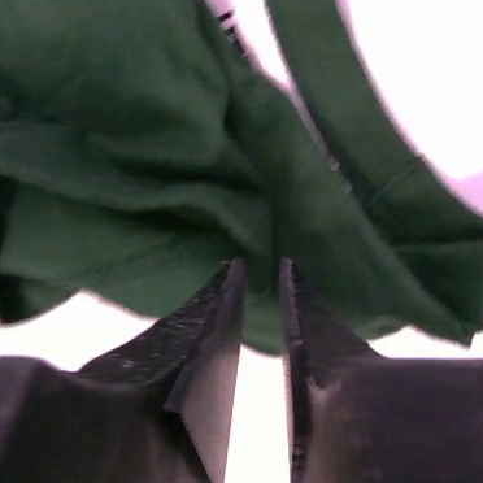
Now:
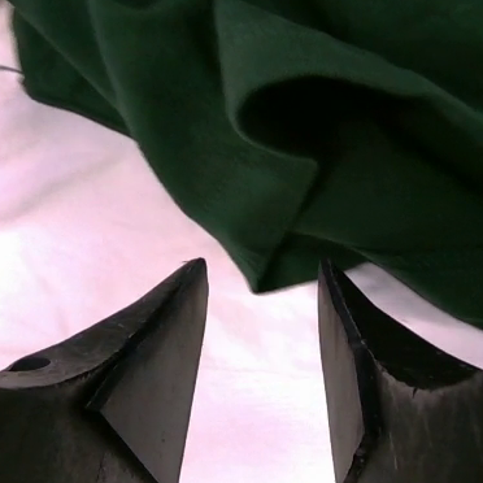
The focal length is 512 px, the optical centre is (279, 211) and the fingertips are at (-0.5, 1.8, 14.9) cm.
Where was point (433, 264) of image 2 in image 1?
[108, 277]
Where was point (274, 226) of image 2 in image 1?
out of view
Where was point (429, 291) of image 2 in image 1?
[130, 301]
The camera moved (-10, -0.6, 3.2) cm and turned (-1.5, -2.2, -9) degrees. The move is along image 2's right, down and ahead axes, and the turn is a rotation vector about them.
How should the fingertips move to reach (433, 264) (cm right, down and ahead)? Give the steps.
Same point in image 1: (108, 277)
Lens distortion: small
With the camera's turn undone = (108, 277) rotated by (1.5, 2.2, 9) degrees = (123, 237)
Shift in x = 123 - 433 = -310 px
Pixels from centre = 123 - 279 = -156 px
Depth = (focal length * move right - pixels from centre * move ahead) / shift = (512 * (-10) - (-156) * 3.2) / (-310) = (-5120 - (-499.2)) / (-310) = -4620.8 / (-310) = 14.9 cm
Right of the camera = (x - centre x) * depth / focal length = (433 - 279) * 14.9 / 512 = 4.5 cm
Down from the camera = (y - centre y) * depth / focal length = (264 - 211) * 14.9 / 512 = 1.5 cm
From the fingertips = (right, down, depth) - fingertips = (4.5, 1.5, 14.9) - (-0.5, 1.8, 14.9) = (5.0, -0.3, 0.0) cm
Would the fingertips close on that exact spot? no
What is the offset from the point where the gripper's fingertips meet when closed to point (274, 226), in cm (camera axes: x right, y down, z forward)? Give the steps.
Same point in image 1: out of view, so can't triangulate
Depth ≈ 15.2 cm
Right of the camera = (x - centre x) * depth / focal length = (274 - 279) * 15.2 / 512 = -0.1 cm
Down from the camera = (y - centre y) * depth / focal length = (226 - 211) * 15.2 / 512 = 0.4 cm
From the fingertips = (right, down, depth) - fingertips = (-0.1, 0.4, 15.2) - (-0.5, 1.8, 14.9) = (0.4, -1.4, 0.3) cm
Would the fingertips close on that exact spot? maybe
